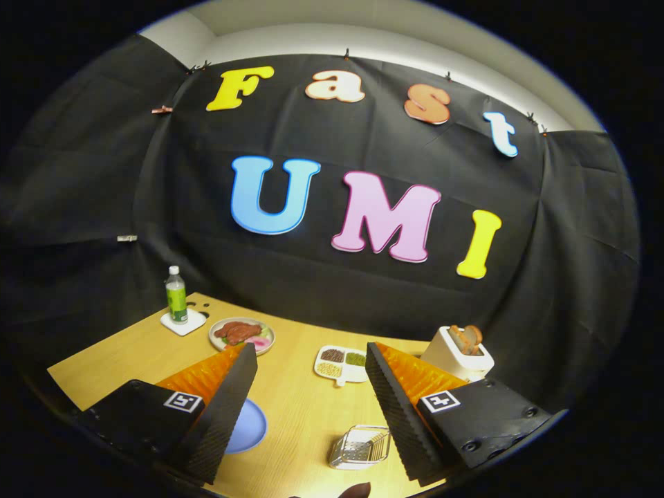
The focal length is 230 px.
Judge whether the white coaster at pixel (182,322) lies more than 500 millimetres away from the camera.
yes
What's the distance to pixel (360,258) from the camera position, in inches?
33.4 inches
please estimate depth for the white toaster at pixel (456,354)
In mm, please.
433 millimetres
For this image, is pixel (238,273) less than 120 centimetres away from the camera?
yes
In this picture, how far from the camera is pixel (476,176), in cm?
77.9 centimetres
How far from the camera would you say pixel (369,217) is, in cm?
82.3 centimetres
